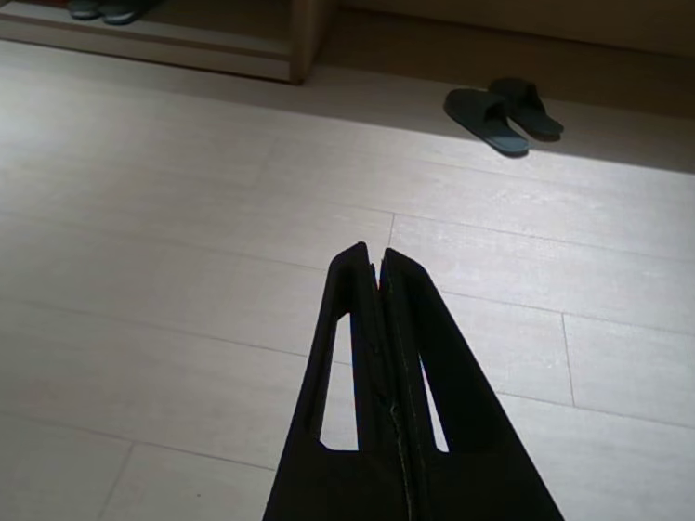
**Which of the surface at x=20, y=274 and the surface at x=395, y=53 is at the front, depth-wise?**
the surface at x=20, y=274

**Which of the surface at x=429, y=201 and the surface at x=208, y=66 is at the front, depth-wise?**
the surface at x=429, y=201

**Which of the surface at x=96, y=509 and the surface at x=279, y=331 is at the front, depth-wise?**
the surface at x=96, y=509

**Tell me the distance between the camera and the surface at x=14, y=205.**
111.0 cm

